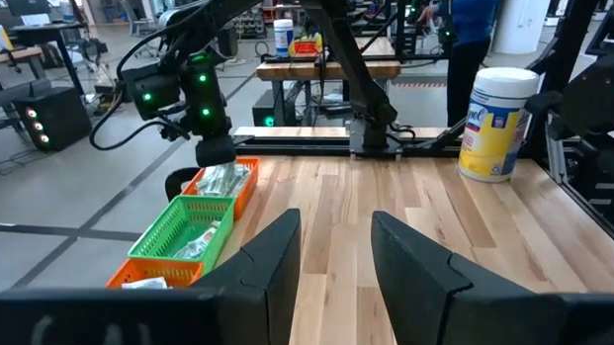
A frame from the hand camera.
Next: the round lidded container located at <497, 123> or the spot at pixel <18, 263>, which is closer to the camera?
I'd say the round lidded container located at <497, 123>.
